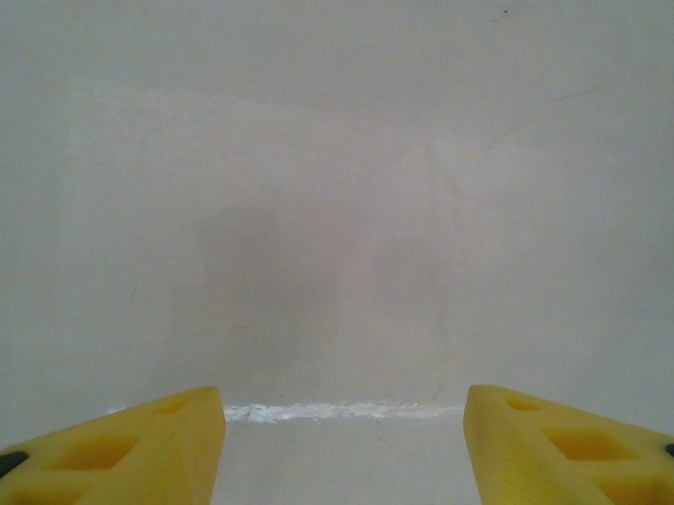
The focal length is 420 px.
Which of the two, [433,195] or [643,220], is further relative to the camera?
[643,220]

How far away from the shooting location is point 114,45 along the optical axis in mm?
151

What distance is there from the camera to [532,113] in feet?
0.630

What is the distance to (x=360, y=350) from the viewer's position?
178 mm

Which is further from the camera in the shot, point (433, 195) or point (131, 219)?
point (433, 195)

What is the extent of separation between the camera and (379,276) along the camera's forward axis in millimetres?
178

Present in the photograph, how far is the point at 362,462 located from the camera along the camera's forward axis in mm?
180

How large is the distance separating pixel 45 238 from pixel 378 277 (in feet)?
0.420

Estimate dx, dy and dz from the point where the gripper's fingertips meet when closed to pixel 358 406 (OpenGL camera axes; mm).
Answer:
(8, -32, -85)

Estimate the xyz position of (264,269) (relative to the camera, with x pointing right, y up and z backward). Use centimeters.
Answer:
(-2.9, -0.7, -16.7)

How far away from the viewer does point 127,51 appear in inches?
5.99

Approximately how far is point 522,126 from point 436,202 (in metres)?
0.057

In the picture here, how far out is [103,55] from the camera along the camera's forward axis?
5.92 inches

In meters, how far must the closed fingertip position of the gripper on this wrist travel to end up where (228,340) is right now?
0.084

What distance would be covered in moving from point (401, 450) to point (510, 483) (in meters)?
0.124

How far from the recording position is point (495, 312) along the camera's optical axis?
19.2cm

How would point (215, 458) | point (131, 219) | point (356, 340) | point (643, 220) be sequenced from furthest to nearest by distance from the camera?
point (643, 220) → point (356, 340) → point (131, 219) → point (215, 458)

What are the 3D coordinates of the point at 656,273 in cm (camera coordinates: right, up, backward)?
(16.6, -1.1, -21.3)

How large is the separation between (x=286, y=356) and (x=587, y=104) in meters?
0.185

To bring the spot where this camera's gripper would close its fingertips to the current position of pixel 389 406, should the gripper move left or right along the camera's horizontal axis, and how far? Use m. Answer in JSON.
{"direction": "right", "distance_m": 0.021}

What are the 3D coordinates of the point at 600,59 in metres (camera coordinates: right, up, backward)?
(0.128, 0.094, -0.200)

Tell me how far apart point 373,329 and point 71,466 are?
0.421ft

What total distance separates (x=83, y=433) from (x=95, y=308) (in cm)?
9.7

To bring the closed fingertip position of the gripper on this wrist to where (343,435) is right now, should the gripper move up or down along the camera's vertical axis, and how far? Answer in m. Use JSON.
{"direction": "down", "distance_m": 0.044}

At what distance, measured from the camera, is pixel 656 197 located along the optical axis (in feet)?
0.692

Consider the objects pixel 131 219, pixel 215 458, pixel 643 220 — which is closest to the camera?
pixel 215 458

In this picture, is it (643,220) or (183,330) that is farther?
(643,220)
